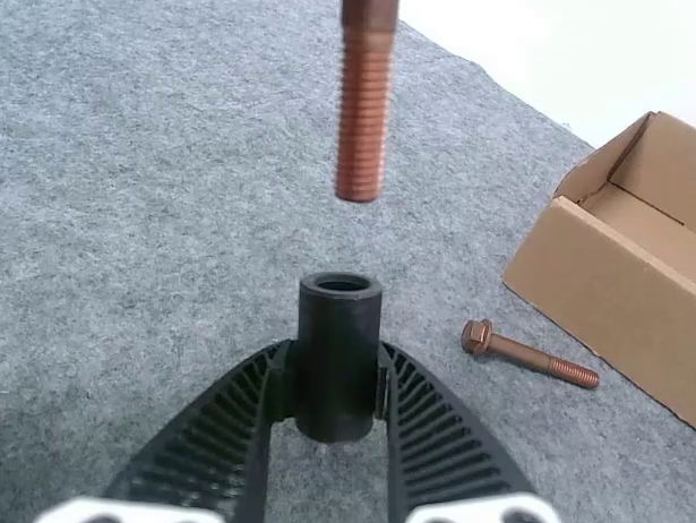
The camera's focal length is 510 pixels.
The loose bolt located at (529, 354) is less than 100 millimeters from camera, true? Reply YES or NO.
NO.
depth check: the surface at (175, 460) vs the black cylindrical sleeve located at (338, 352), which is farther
black cylindrical sleeve located at (338, 352)
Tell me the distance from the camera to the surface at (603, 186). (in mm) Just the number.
408
